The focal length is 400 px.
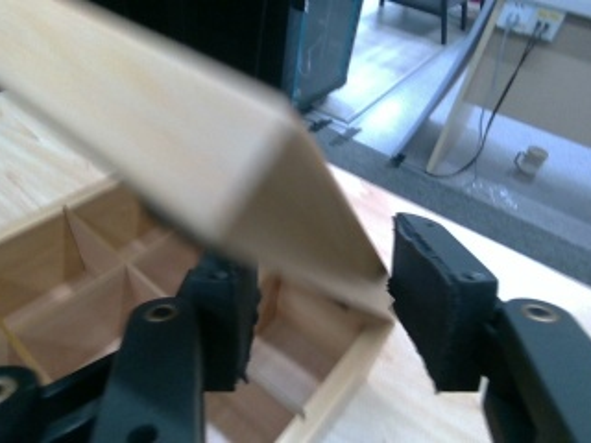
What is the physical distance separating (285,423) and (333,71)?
72.33 inches

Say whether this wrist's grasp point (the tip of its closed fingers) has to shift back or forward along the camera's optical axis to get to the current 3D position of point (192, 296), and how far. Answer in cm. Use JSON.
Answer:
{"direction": "back", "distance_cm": 4.0}

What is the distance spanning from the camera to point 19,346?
20.2cm

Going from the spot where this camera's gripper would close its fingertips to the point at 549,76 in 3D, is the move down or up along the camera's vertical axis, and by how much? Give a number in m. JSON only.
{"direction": "up", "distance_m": 0.464}

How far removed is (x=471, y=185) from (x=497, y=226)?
0.775 feet

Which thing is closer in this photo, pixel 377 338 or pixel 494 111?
pixel 377 338

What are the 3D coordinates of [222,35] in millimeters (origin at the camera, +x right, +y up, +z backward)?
(-248, 634, -1364)

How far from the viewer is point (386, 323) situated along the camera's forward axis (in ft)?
0.776

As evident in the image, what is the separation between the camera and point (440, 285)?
0.075m

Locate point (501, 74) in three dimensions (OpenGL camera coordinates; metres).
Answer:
(0.685, 0.489, -1.331)

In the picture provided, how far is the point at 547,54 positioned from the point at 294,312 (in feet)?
4.457

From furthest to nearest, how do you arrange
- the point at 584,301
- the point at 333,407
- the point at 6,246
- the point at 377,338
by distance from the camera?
1. the point at 584,301
2. the point at 6,246
3. the point at 377,338
4. the point at 333,407

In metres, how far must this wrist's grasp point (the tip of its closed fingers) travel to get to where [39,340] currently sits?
0.192

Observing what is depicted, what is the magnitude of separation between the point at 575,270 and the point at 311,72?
1250 mm

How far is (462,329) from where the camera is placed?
73 millimetres

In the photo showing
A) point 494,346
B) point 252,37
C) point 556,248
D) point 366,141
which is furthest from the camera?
point 366,141

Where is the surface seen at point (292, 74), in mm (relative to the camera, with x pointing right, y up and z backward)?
(-10, 562, -1534)

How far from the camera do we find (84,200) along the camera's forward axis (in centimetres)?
28.2

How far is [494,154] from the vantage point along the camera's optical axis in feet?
6.079

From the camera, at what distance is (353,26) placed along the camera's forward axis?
1.812m

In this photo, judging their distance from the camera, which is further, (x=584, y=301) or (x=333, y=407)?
(x=584, y=301)

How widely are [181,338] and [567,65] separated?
1521 mm

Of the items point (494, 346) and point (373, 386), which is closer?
point (494, 346)

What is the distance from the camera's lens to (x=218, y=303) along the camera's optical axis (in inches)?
2.86

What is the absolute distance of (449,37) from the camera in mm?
3014

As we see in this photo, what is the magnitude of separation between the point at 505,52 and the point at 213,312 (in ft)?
4.949

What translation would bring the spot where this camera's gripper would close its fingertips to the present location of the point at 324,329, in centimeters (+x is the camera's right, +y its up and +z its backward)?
(1.1, -6.5, -15.5)
